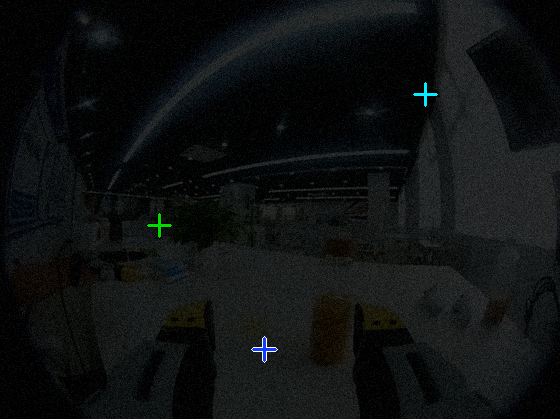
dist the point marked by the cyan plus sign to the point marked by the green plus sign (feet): 14
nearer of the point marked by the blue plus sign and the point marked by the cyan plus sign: point marked by the blue plus sign
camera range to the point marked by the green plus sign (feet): 6
